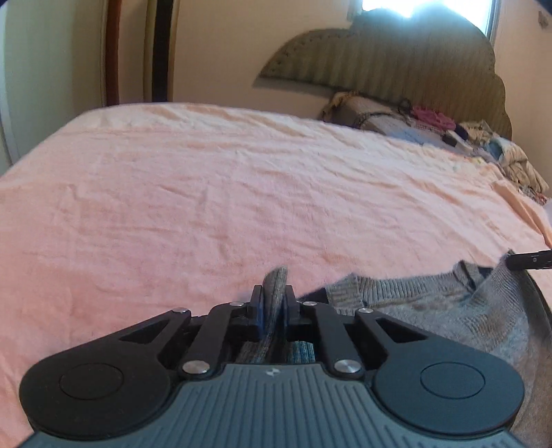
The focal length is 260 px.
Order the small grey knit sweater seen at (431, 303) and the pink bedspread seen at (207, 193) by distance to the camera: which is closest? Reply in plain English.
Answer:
The small grey knit sweater, I think.
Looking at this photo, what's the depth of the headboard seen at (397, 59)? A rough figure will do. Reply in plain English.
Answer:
39 inches from the camera.
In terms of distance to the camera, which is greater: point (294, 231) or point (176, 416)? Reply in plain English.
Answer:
point (294, 231)
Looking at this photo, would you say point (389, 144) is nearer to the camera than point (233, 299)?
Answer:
no
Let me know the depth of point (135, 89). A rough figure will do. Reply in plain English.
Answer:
39 inches.
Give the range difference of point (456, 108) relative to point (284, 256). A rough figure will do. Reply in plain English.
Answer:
Point (456, 108) sits 38 inches further back.
